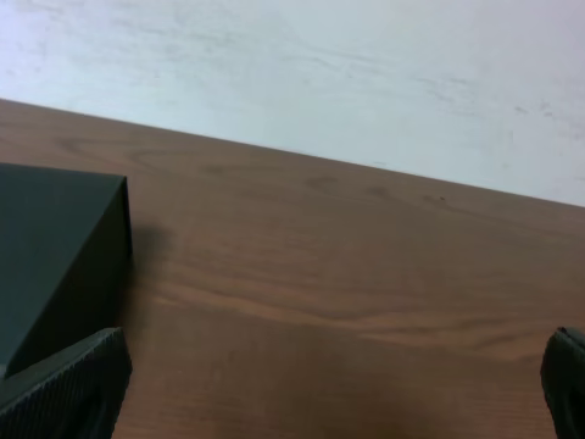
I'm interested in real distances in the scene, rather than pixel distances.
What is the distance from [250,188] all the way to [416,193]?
0.783ft

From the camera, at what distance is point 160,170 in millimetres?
508

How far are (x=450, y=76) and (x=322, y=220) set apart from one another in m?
0.27

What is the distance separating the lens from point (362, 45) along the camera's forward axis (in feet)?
1.70

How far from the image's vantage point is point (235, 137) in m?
0.60

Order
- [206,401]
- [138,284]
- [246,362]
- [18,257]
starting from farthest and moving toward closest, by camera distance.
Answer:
[138,284] → [246,362] → [206,401] → [18,257]

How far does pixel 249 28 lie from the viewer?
1.706 ft

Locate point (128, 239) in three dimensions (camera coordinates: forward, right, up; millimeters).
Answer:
(350, -141, -17)

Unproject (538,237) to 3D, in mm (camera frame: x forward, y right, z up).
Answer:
(508, 329, -24)

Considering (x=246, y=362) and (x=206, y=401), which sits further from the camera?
(x=246, y=362)

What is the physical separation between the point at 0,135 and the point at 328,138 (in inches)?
17.02

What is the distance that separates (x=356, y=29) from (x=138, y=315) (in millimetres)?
426

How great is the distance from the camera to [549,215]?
0.57 meters

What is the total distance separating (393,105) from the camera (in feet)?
1.82

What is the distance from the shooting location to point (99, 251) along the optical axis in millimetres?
277

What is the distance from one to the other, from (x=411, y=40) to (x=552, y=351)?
508mm

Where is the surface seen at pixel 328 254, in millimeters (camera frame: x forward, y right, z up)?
(415, 38, -36)

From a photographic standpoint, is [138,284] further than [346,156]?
No

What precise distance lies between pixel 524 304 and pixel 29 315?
414mm

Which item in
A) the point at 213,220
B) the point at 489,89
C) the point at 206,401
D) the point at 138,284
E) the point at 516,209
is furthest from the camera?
the point at 516,209

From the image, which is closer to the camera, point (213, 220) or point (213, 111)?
point (213, 220)

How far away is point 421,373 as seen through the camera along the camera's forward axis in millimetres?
303

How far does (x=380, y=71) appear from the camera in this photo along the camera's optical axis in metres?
0.53
